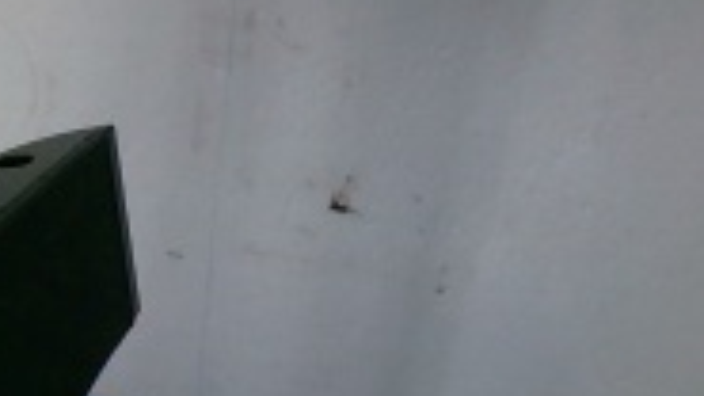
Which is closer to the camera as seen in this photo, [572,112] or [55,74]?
[572,112]

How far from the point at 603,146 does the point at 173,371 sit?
0.163m

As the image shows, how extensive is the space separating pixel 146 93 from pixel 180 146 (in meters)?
0.020

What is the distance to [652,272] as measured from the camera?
262 mm

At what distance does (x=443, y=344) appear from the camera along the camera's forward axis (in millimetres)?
279

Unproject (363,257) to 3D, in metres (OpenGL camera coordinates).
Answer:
(0.004, -0.019, -0.274)

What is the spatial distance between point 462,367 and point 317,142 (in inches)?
3.53

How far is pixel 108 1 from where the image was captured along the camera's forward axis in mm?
263

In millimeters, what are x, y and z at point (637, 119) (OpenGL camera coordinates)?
(89, 24, -249)

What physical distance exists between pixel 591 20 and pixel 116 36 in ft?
0.486

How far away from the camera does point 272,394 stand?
29.2 cm

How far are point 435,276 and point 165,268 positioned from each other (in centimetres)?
9.0

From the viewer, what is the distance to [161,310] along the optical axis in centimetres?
28.9

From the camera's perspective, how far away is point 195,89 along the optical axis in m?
0.267

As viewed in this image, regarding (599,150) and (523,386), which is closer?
(599,150)

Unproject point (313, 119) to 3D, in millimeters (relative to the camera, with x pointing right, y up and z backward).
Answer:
(-11, 25, -264)

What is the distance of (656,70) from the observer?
24.4 cm

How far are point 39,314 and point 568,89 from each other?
0.197m

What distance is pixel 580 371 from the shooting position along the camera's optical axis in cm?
27.4

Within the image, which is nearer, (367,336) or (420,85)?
(420,85)

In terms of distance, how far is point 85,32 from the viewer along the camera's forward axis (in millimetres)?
267
